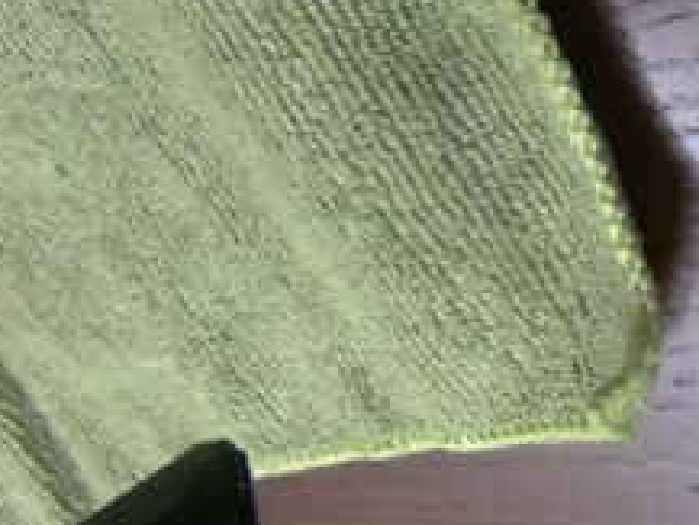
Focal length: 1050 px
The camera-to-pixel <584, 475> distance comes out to 16.4 centimeters.
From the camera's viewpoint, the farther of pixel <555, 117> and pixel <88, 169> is pixel <88, 169>.
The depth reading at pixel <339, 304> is 16.4 centimeters.
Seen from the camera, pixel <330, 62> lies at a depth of 13.7 centimeters.
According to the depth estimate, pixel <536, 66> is 12.3 centimeters from the camera.
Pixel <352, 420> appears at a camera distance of 17.7 centimeters.
